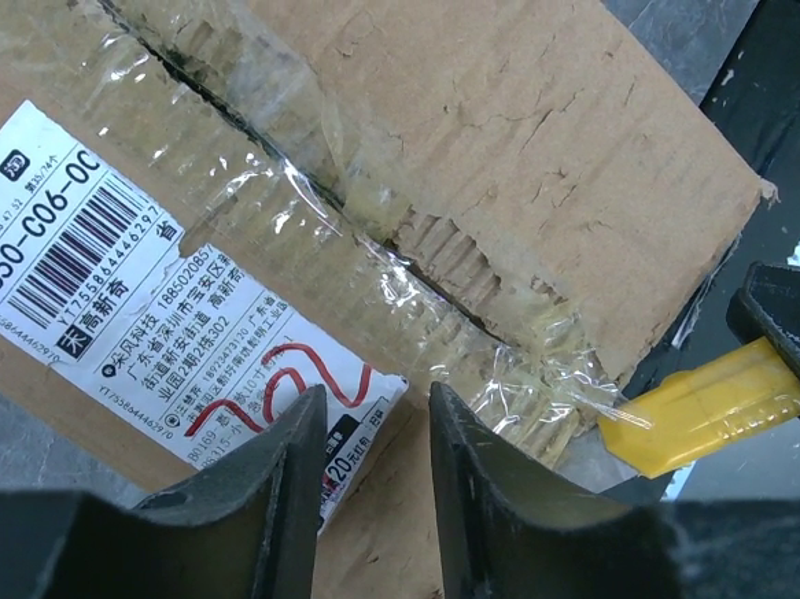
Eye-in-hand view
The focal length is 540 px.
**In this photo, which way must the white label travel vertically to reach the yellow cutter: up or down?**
down

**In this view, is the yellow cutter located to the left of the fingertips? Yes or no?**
no

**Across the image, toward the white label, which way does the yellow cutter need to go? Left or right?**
left

